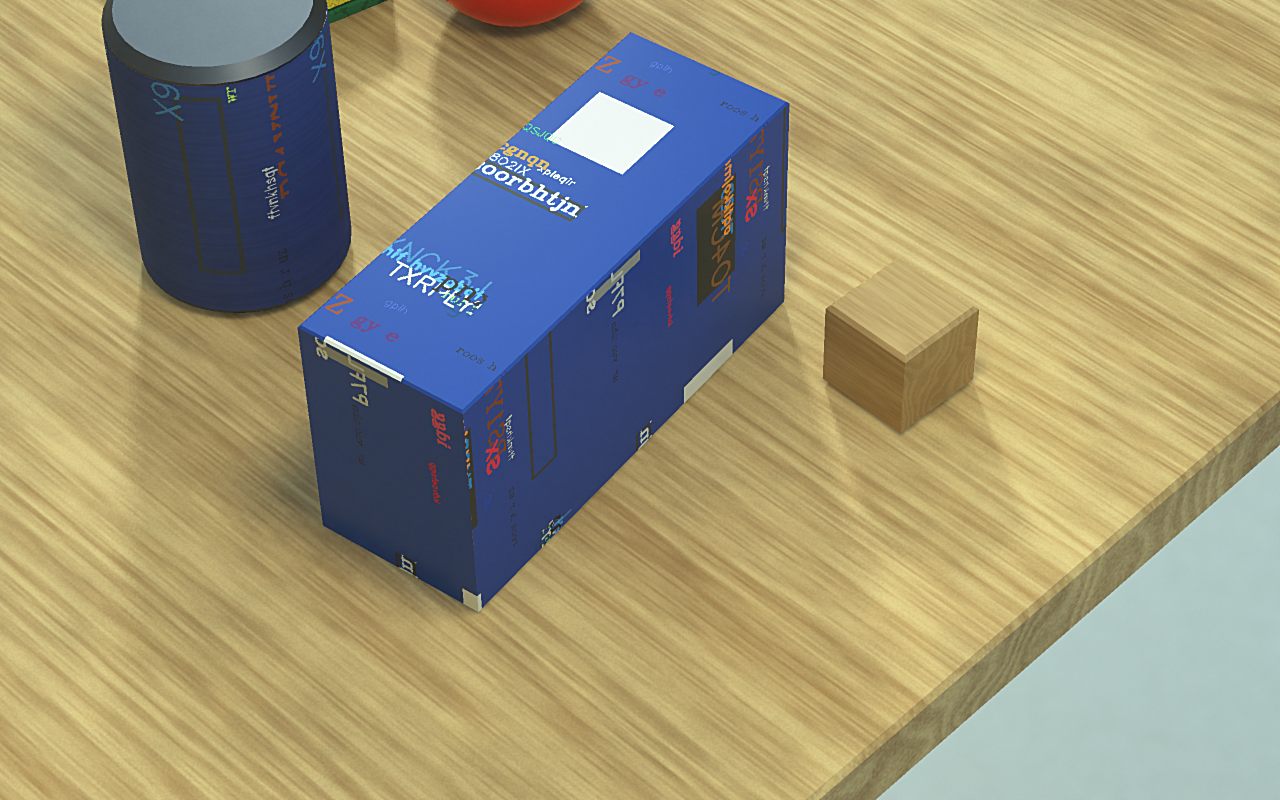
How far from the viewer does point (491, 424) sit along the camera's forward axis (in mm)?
941

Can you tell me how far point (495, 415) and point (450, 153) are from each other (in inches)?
8.79

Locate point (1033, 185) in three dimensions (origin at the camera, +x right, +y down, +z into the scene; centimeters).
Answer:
(14.1, -7.7, 112.5)

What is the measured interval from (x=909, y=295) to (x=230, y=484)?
232 millimetres

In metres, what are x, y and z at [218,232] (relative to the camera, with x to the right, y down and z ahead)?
(-0.141, -0.056, 1.052)

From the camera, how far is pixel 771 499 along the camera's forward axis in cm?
102.0

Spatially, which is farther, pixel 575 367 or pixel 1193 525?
pixel 1193 525

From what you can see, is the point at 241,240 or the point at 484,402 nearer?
the point at 484,402

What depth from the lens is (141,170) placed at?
1.048 meters

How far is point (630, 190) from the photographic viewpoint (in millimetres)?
990

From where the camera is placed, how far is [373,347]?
94.2 cm

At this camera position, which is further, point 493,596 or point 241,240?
point 241,240

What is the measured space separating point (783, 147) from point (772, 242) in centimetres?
3.9

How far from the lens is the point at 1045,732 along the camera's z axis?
76.76 inches

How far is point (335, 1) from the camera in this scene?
118.8 centimetres

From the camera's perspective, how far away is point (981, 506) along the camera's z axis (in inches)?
40.04

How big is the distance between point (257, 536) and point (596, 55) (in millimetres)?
264
